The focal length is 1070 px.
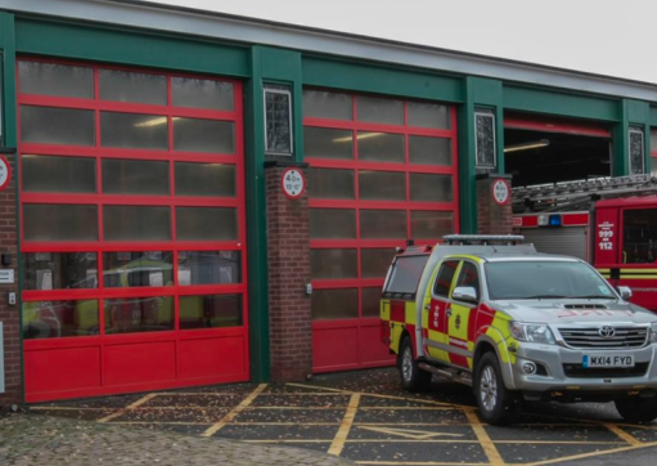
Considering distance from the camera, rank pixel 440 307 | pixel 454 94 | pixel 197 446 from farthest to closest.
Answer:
pixel 454 94 → pixel 440 307 → pixel 197 446

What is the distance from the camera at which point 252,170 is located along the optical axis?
16.9 metres

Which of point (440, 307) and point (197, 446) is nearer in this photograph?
point (197, 446)

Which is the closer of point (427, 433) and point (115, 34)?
point (427, 433)

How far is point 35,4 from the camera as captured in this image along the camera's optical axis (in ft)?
48.3

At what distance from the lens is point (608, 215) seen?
1928 cm

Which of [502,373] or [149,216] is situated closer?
[502,373]

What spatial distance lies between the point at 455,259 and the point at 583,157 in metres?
13.6

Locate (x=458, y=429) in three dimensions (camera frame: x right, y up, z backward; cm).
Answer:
(149, -225, -1219)

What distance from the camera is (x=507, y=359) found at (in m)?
11.9

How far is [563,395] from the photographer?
11703 mm

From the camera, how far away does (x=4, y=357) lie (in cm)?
1346

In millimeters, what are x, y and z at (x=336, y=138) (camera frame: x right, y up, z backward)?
(133, 1590, -18220)

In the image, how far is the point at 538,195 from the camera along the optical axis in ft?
70.3

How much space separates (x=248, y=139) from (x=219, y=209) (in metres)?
1.22

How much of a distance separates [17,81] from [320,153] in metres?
5.24

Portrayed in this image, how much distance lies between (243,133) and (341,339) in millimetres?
3792

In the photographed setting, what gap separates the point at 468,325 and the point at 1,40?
7098 millimetres

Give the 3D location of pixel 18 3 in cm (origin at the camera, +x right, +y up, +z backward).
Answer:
(-411, 304, -1454)

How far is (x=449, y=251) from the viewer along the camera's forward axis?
14648 millimetres

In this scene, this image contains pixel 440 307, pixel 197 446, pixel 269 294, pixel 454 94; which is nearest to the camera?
pixel 197 446

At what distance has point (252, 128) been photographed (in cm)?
1689

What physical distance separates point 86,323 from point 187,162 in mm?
2944
